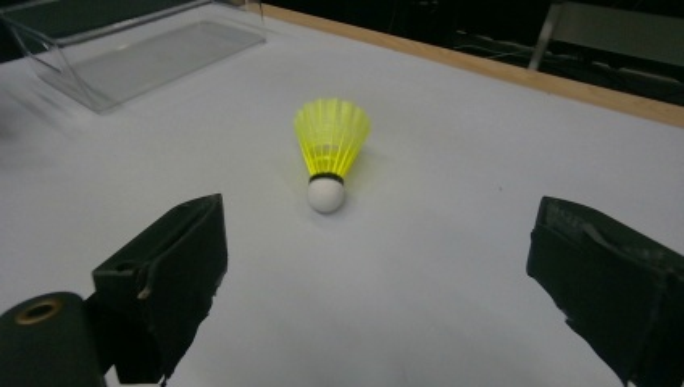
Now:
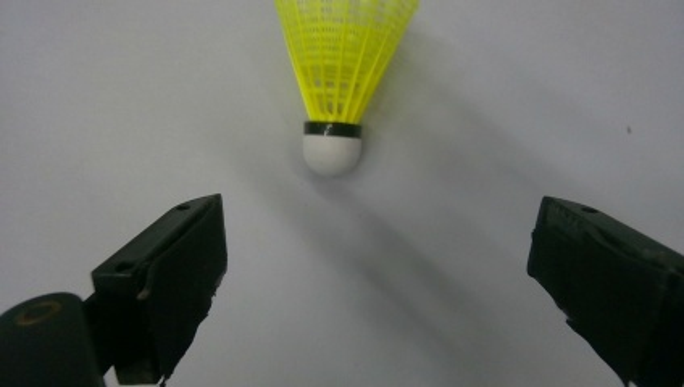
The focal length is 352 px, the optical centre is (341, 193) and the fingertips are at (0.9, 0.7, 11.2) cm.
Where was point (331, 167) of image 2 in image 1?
[326, 202]
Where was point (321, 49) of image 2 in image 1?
[321, 136]
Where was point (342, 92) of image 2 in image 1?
[332, 157]
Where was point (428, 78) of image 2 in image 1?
[380, 170]
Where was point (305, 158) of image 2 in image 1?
[309, 200]
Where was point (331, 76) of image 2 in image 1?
[326, 150]
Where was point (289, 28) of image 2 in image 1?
[303, 130]
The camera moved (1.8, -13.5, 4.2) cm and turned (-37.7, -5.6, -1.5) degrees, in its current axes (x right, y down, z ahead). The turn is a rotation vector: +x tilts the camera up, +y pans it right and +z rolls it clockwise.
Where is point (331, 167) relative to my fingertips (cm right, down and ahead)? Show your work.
Same point in image 1: (326, 202)
Lens distortion: small
With the camera's turn undone = (326, 202) rotated by (37.7, 5.6, 1.5) degrees = (366, -65)
Shift in y = -65 - 167 = -232 px
Pixels from centre = -65 - 193 = -258 px
Depth = (focal length * move down - pixels from centre * move ahead) / shift = (352 * (-13.5) - (-258) * 4.2) / (-232) = (-4752 - (-1083.6)) / (-232) = -3668.4 / (-232) = 15.8 cm
Right of the camera = (x - centre x) * depth / focal length = (331 - 341) * 15.8 / 352 = -0.4 cm
Down from the camera = (y - centre y) * depth / focal length = (167 - 193) * 15.8 / 352 = -1.2 cm
From the fingertips = (right, down, depth) - fingertips = (-0.4, -1.2, 15.8) - (0.9, 0.7, 11.2) = (-1.3, -1.9, 4.6) cm
Would the fingertips close on that exact spot? no
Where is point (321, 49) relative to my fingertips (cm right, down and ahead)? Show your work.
Same point in image 1: (321, 136)
Lens distortion: small
With the camera's turn undone = (321, 136) rotated by (37.7, 5.6, 1.5) degrees = (362, -183)
Shift in y = -183 - 49 = -232 px
Pixels from centre = -183 - 193 = -376 px
Depth = (focal length * move down - pixels from centre * move ahead) / shift = (352 * (-13.5) - (-376) * 4.2) / (-232) = (-4752 - (-1579.2)) / (-232) = -3172.8 / (-232) = 13.7 cm
Right of the camera = (x - centre x) * depth / focal length = (321 - 341) * 13.7 / 352 = -0.8 cm
Down from the camera = (y - centre y) * depth / focal length = (49 - 193) * 13.7 / 352 = -5.6 cm
From the fingertips = (right, down, depth) - fingertips = (-0.8, -5.6, 13.7) - (0.9, 0.7, 11.2) = (-1.7, -6.3, 2.5) cm
Would the fingertips close on that exact spot? no
